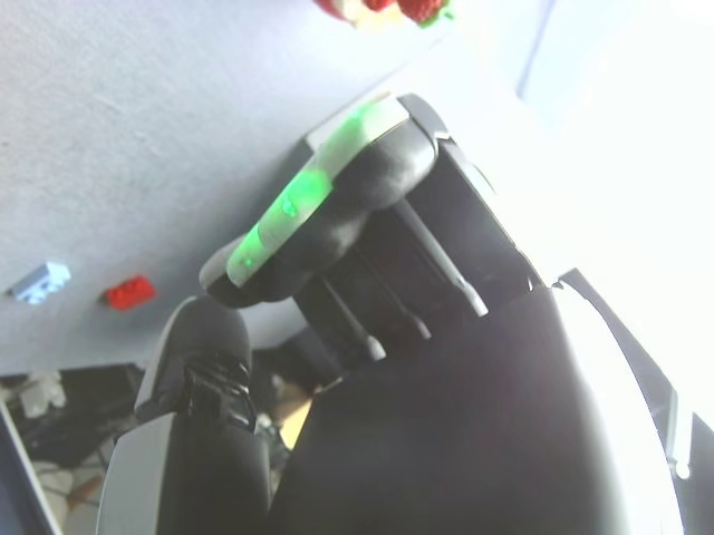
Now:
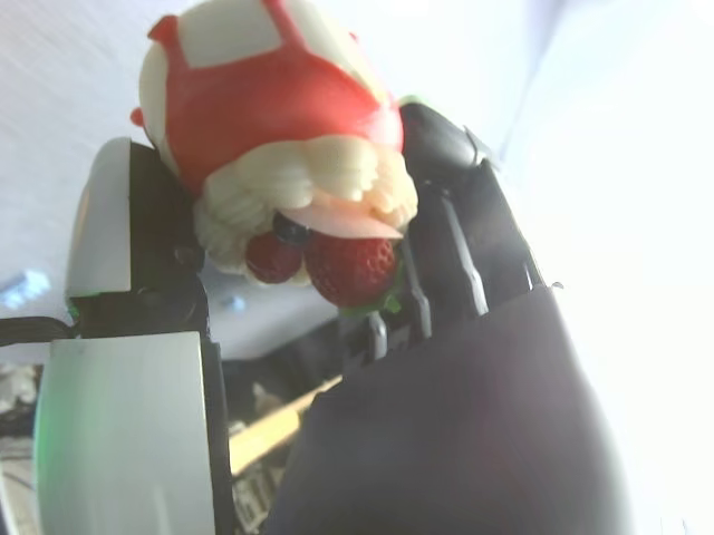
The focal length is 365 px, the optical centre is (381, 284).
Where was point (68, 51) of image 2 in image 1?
out of view
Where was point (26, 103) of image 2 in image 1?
[31, 45]
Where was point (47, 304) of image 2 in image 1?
[67, 298]
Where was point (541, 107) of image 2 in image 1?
[566, 35]
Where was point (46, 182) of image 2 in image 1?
[59, 149]
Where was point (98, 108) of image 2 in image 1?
[111, 50]
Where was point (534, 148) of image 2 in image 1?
[559, 84]
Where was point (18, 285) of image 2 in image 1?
[41, 280]
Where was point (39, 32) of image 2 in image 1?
out of view
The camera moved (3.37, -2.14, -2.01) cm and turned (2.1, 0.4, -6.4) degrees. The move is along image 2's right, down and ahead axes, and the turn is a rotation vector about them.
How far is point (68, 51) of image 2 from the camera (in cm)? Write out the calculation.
Same point in image 1: out of view, so can't triangulate
Estimated depth ≈ 15.1 cm
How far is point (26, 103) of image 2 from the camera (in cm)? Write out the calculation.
Same point in image 1: (31, 45)
Lens distortion: too large to triangulate
Estimated depth ≈ 16.1 cm
